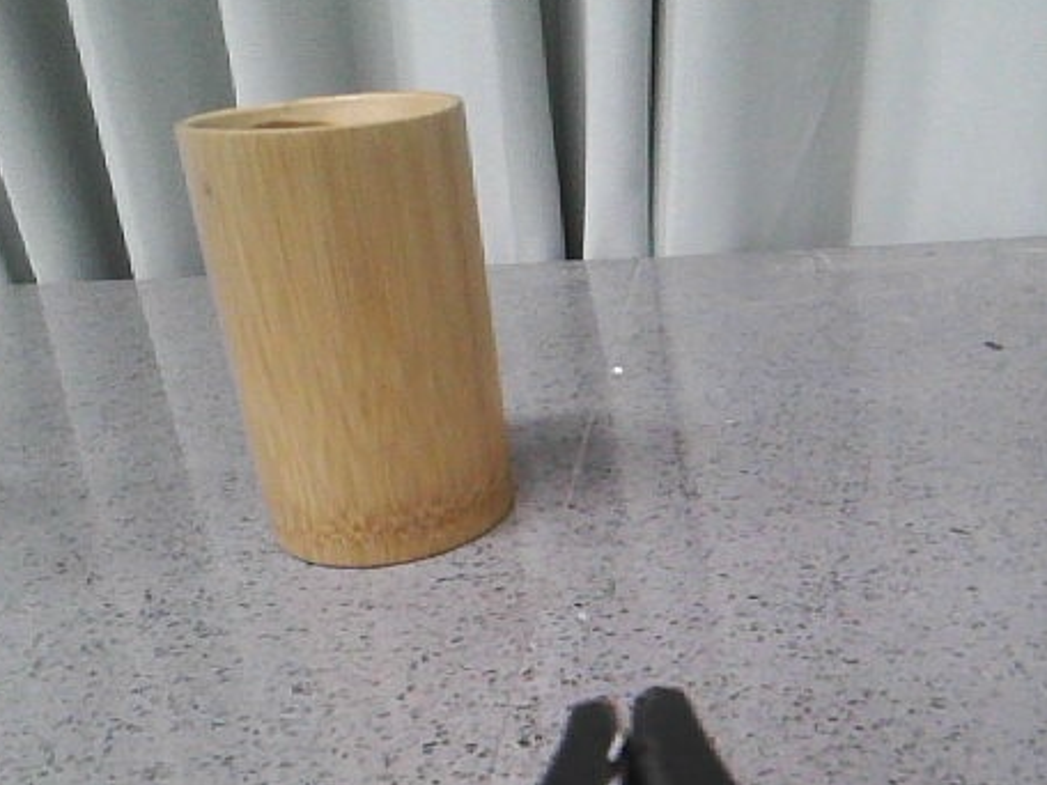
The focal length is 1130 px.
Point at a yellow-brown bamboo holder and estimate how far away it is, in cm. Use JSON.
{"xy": [336, 200], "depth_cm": 29.7}
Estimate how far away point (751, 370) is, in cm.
48.2
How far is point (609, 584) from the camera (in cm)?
32.4
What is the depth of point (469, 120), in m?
0.652
